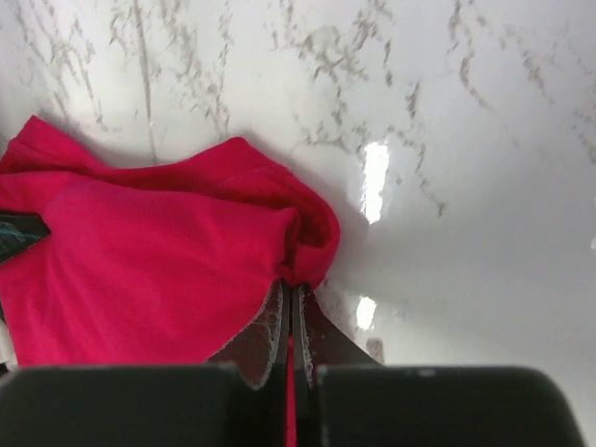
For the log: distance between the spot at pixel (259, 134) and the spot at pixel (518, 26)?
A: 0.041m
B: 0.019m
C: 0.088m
C: 0.088m
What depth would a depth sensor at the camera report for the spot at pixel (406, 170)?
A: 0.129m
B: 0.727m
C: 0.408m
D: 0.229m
A: 0.129m
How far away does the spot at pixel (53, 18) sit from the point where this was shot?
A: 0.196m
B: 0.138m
A: 0.196m
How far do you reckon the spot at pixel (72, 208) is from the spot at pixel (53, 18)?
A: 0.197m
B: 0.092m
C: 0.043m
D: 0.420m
B: 0.092m
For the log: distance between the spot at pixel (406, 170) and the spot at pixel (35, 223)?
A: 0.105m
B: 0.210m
B: 0.210m
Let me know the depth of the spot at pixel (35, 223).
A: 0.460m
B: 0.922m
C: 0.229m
C: 0.229m
